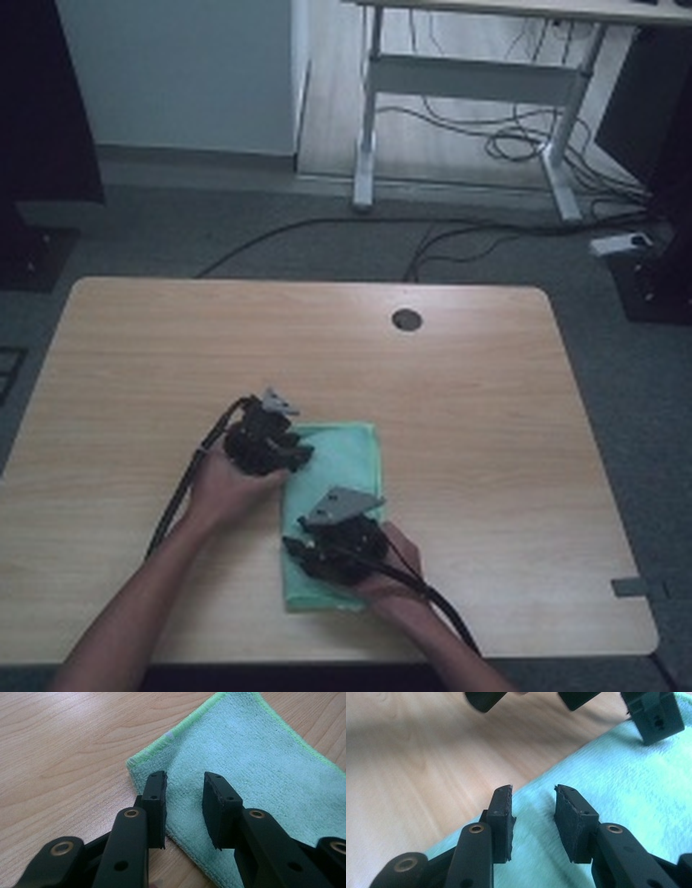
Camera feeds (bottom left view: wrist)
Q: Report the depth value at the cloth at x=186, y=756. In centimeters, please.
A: 12 cm
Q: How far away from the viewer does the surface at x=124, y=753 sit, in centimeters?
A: 12 cm
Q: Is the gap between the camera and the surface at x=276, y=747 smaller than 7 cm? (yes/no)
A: no
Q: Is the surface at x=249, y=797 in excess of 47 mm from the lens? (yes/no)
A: yes
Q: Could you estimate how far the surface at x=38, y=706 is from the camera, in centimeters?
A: 13 cm
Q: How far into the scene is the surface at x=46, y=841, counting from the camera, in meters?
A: 0.10 m
